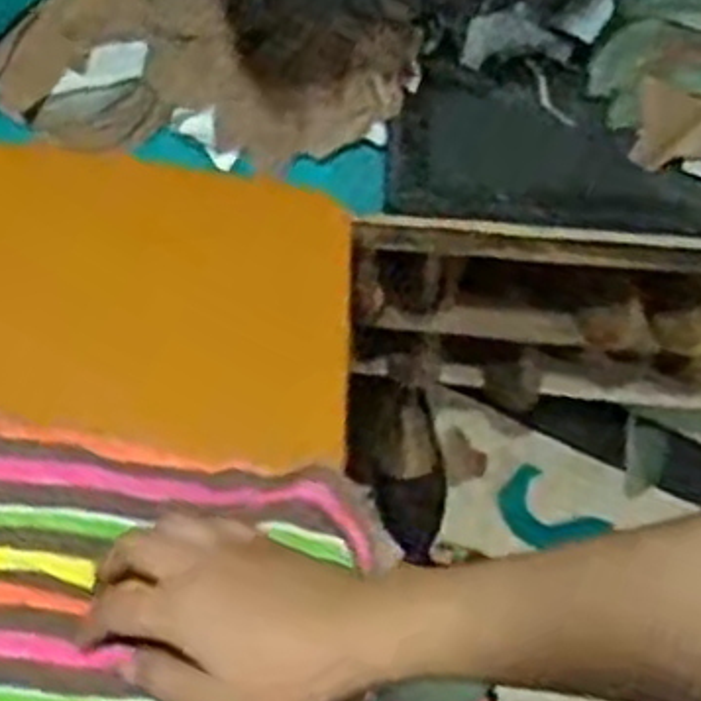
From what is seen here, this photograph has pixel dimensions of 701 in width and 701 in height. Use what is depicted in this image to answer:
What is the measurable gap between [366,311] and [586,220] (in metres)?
0.28

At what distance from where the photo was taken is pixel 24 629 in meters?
0.59

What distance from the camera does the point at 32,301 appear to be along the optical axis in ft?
2.92

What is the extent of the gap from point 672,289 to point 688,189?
17.0cm

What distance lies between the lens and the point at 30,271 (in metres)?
0.88

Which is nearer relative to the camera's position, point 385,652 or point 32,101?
point 385,652

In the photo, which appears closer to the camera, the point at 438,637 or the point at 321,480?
the point at 438,637

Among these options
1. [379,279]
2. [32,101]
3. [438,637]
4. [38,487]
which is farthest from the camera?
[379,279]

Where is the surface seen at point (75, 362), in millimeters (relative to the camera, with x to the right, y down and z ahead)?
(-199, 9, 923)

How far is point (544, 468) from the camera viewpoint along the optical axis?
1453 millimetres

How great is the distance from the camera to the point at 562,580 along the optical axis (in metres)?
0.49

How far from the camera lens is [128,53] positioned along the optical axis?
919mm

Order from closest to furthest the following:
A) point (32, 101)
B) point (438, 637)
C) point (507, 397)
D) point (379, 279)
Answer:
1. point (438, 637)
2. point (32, 101)
3. point (379, 279)
4. point (507, 397)

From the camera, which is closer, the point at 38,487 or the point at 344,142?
the point at 38,487

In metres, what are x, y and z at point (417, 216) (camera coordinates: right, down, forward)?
(0.045, -0.092, 0.887)

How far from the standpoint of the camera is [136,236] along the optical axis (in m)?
0.85

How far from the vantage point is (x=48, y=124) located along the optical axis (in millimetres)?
892

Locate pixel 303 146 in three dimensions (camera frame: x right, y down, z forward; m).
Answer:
(-0.034, -0.148, 0.927)

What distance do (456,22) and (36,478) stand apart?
47.2 cm

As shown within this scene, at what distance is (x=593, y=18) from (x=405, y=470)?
0.59m

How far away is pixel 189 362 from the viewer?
91.7 cm

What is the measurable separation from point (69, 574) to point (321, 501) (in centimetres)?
12.3

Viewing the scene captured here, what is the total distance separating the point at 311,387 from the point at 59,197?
22.5 cm
